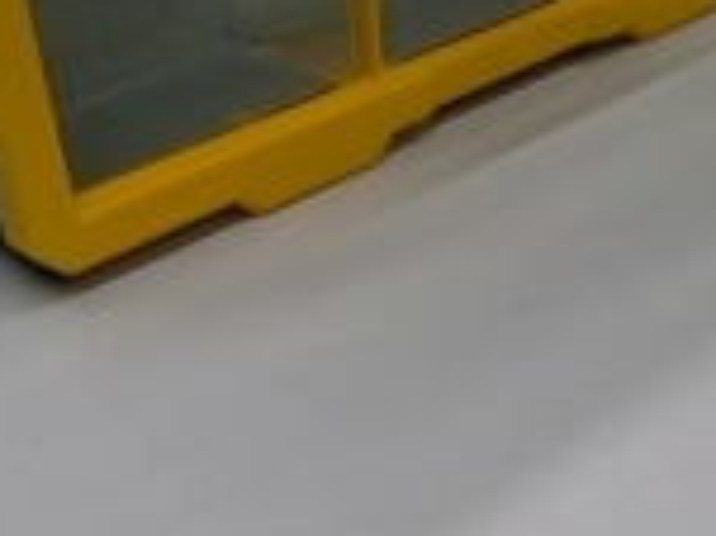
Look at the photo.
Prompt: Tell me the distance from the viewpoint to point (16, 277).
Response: around 30.6 centimetres

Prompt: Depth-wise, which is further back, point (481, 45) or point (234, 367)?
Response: point (481, 45)

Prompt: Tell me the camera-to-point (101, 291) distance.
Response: around 29.4 centimetres

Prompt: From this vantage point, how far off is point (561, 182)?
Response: around 33.3 centimetres

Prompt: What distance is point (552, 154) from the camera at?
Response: around 35.2 centimetres

